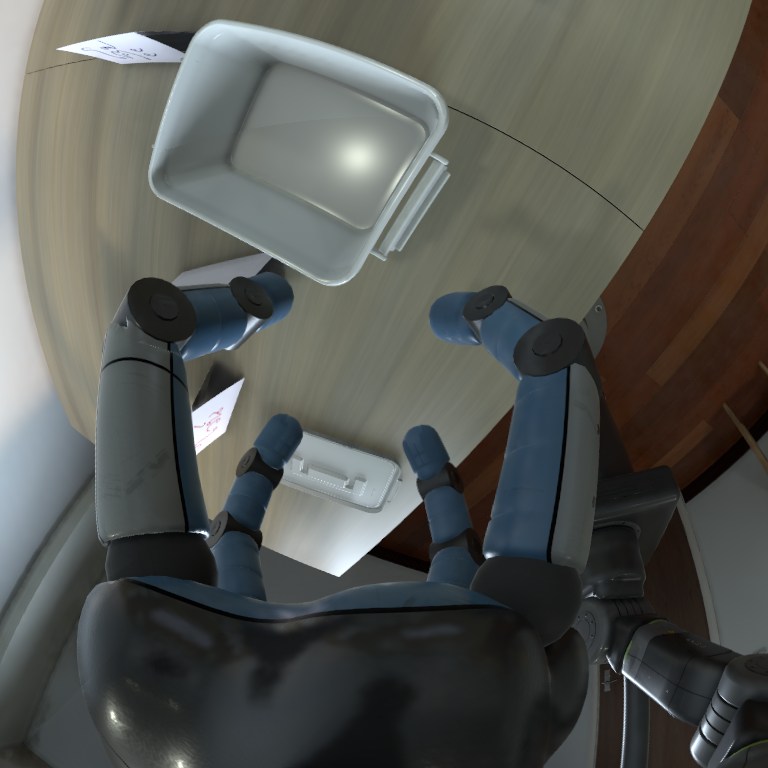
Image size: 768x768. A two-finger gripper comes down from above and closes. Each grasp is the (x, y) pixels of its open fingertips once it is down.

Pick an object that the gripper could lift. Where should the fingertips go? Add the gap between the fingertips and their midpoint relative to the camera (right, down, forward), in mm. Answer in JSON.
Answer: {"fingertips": [[302, 76], [318, 22]], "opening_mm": 55, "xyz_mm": [-60, -276, 178]}

